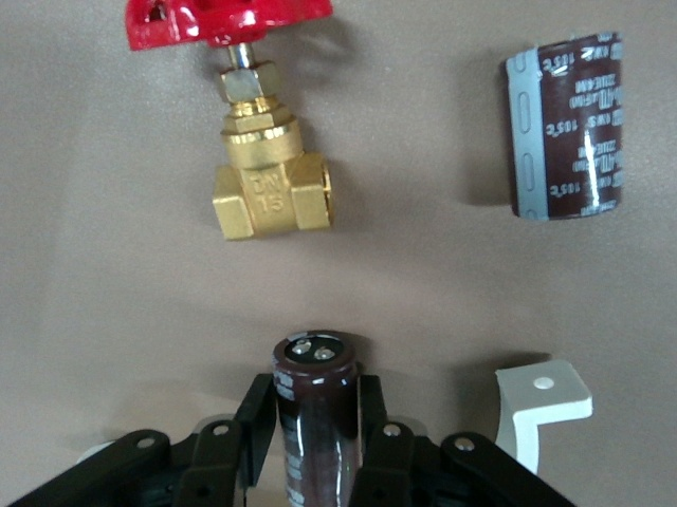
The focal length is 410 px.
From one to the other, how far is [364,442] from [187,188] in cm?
10.5

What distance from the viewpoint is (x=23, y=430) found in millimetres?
183

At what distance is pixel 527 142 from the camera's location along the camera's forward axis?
11.5 centimetres

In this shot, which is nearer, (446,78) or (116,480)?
(116,480)

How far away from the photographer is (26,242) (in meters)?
0.157

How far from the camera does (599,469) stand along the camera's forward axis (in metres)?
0.169

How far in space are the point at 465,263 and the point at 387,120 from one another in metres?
0.057

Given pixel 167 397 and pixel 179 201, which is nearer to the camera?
pixel 179 201

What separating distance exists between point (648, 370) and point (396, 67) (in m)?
0.146

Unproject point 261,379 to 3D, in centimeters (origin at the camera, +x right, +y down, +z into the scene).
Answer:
(-3.0, 4.6, 15.5)

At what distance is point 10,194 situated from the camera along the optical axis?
0.498 ft

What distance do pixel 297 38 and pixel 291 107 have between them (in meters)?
0.021

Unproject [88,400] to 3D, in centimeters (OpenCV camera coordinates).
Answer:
(-11.0, 6.2, 17.6)

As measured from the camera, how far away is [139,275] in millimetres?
158

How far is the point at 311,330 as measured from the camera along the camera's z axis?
0.159 meters

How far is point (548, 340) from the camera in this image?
0.154 m

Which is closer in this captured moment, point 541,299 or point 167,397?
point 541,299

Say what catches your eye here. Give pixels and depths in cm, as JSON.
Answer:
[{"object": "brown electrolytic capacitor", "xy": [314, 416], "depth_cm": 14.1}, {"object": "brass valve", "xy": [270, 189], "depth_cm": 12.2}]
